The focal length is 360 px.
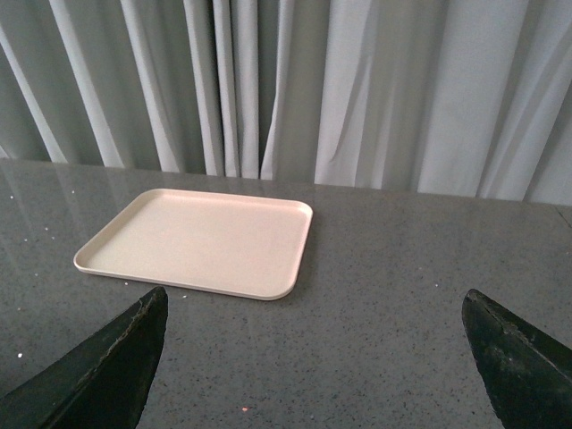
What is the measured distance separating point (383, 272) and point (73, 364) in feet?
1.434

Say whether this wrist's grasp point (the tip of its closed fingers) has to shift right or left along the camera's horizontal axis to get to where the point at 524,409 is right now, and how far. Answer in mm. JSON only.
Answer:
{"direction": "right", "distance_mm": 44}

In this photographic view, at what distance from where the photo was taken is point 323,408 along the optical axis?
31.4cm

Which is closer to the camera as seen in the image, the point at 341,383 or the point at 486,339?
the point at 486,339

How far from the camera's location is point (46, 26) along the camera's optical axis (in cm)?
64.5

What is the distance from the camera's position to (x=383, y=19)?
19.29 inches

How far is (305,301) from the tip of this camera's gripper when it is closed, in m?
0.333

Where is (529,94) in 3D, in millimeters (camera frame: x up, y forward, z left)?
(178, 503, -347)

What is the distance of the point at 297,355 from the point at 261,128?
1.402ft

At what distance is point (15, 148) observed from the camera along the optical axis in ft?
2.629

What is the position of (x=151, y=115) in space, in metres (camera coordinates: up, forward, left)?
(0.196, 0.675, 0.257)

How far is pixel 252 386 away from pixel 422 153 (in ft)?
1.563

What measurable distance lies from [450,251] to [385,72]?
283 millimetres

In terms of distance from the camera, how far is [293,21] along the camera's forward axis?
53.2 cm

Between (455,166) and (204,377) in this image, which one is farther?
(455,166)

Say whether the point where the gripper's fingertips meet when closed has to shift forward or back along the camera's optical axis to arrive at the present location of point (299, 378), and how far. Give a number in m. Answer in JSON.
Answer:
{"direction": "forward", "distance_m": 0.239}

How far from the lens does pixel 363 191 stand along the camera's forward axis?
0.663 meters

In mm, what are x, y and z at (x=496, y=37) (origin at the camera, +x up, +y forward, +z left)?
(245, 475, -283)

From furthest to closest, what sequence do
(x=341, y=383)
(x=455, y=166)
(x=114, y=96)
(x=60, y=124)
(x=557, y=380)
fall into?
(x=60, y=124)
(x=114, y=96)
(x=455, y=166)
(x=341, y=383)
(x=557, y=380)

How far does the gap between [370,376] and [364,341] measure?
4.1cm

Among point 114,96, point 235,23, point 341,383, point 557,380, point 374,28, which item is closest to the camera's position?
point 557,380

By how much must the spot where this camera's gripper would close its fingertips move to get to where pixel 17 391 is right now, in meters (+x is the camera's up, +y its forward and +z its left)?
(-0.008, -0.038, 0.055)

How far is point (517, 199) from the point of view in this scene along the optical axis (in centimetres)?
61.5

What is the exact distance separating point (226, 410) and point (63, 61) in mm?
704

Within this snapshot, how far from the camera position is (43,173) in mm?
740

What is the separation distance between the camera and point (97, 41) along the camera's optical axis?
0.634 m

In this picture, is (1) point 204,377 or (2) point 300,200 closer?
(1) point 204,377
